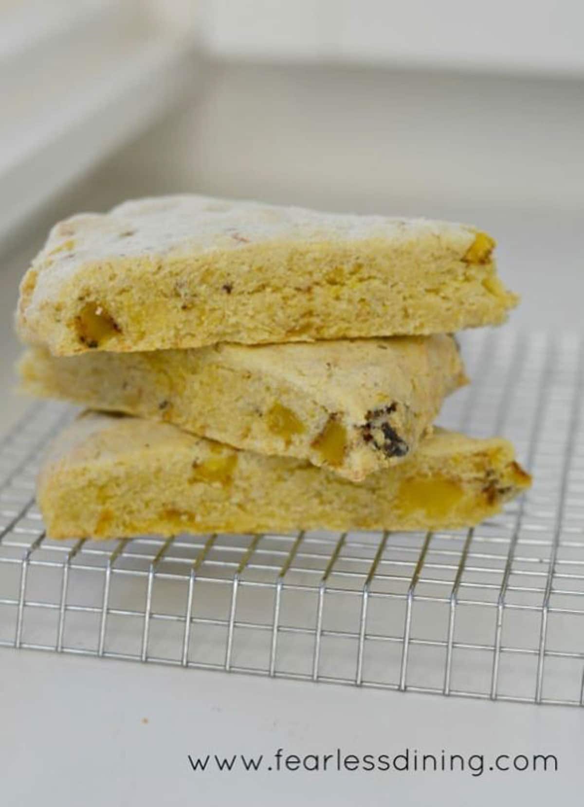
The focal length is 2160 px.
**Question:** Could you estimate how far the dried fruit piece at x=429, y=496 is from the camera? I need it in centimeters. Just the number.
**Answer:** 47.3

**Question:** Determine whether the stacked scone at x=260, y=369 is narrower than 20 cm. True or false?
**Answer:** true

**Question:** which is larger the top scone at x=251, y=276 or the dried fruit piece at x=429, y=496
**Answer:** top scone

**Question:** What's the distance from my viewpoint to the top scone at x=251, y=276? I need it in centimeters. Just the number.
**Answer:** 46.3

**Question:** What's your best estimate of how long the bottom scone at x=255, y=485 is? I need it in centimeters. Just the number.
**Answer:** 10.6

